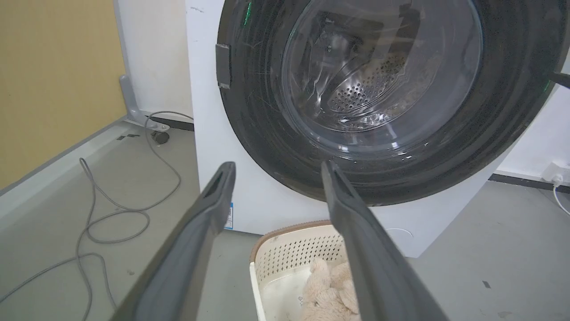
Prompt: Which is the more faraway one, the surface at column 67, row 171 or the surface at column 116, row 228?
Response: the surface at column 67, row 171

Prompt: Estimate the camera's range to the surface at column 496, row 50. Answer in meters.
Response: roughly 0.296 m

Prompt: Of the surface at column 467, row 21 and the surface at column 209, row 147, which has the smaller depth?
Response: the surface at column 467, row 21

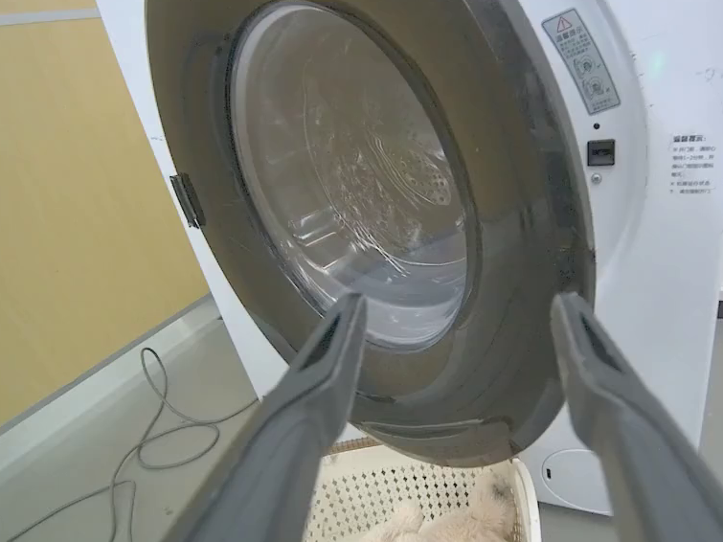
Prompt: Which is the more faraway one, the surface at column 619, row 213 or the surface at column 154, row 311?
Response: the surface at column 154, row 311

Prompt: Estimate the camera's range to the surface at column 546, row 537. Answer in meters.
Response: roughly 0.553 m

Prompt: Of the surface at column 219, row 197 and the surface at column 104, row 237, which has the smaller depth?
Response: the surface at column 219, row 197

